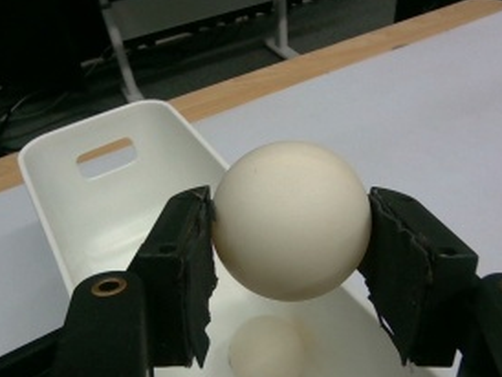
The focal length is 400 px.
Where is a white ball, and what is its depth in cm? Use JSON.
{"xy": [268, 348], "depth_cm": 22.9}
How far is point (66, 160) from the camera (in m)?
0.266
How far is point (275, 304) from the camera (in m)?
0.256
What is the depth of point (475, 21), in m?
0.547
